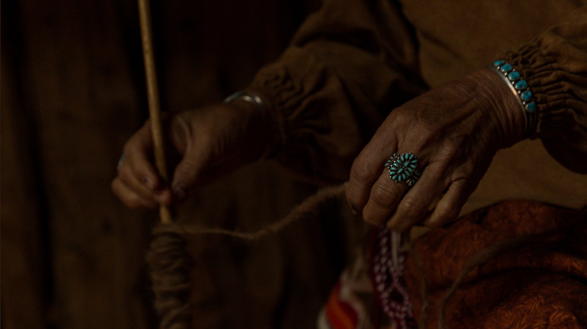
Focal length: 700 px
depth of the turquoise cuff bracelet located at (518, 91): 51 cm
